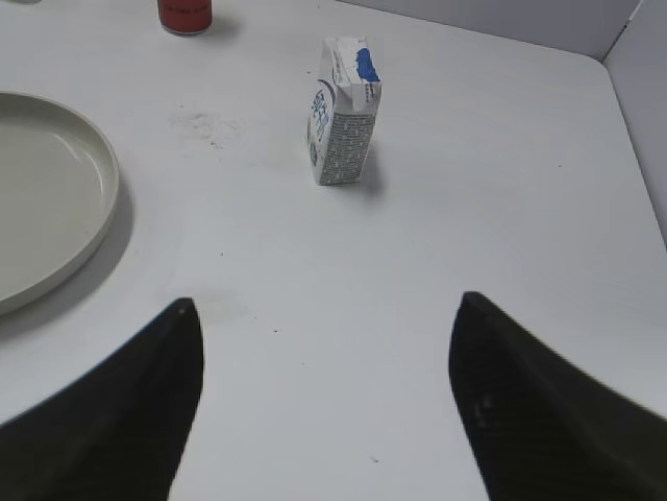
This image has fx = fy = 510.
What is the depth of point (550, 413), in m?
0.075
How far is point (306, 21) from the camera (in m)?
0.622
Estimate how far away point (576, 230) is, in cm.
45.5
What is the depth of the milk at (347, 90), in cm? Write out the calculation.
Physical span ≈ 12.2 cm
Edges: (330, 185), (358, 38)
Span in pixels = √((358 - 330)² + (185 - 38)²) = 150 px
Distance = focal length · physical span / span in pixels = 510 · 12.2 / 150 = 41.5 cm
